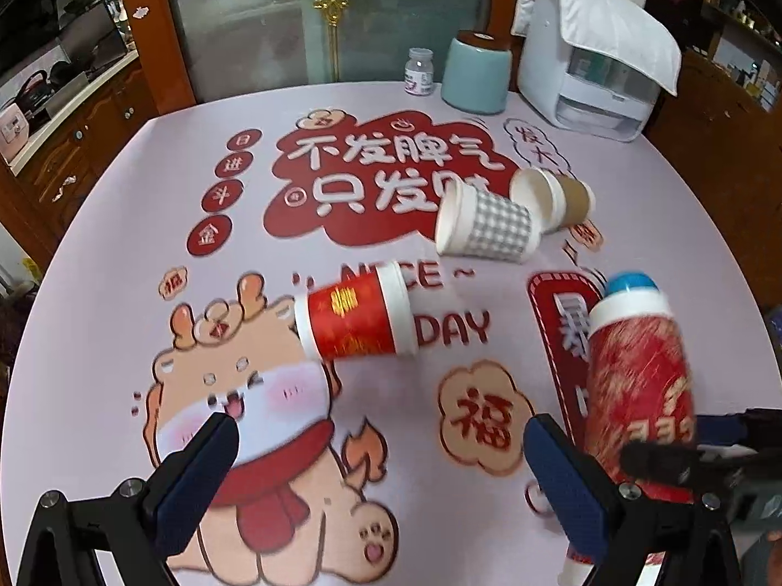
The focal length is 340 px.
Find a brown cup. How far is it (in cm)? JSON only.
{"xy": [556, 201], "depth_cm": 29.0}
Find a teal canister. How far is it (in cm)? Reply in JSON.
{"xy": [476, 79], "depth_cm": 42.3}
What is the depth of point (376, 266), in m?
0.318
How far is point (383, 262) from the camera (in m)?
0.320
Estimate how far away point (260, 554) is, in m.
0.196
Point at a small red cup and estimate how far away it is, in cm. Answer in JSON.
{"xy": [357, 322], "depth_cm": 22.5}
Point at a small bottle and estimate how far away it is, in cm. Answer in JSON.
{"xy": [419, 72], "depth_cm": 46.8}
